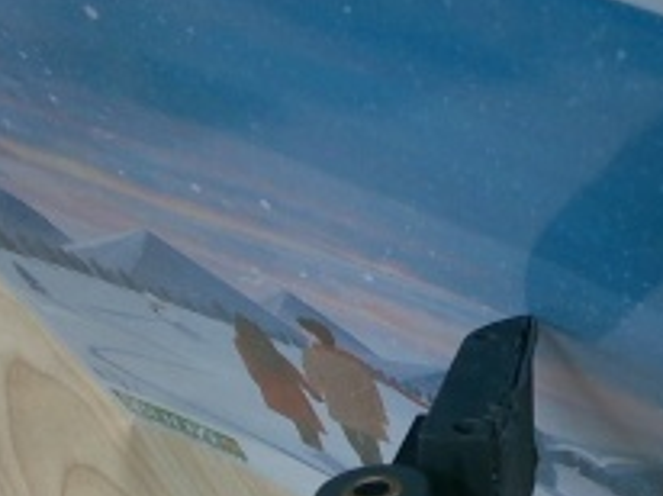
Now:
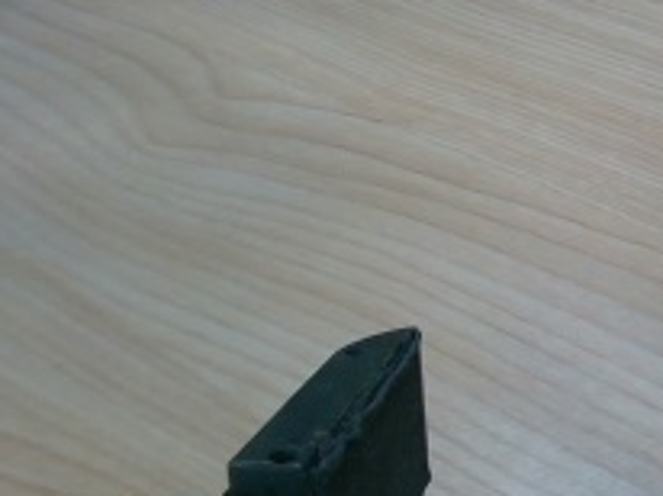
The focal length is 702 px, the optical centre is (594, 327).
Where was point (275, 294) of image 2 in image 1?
out of view
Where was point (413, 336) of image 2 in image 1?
on the gripper
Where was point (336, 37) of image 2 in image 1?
hidden
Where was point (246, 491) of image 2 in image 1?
on the gripper
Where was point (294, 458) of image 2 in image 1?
on the gripper
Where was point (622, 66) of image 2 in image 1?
out of view
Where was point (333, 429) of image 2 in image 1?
on the gripper
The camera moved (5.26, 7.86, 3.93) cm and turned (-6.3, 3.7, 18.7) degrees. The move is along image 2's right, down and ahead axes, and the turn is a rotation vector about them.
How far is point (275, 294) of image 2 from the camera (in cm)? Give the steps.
Match in image 1: out of view, so can't triangulate
Depth ~ 17.1 cm
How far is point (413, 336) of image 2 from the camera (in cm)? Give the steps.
Match in image 1: it moves with the camera, so can't triangulate
Depth ~ 9.5 cm
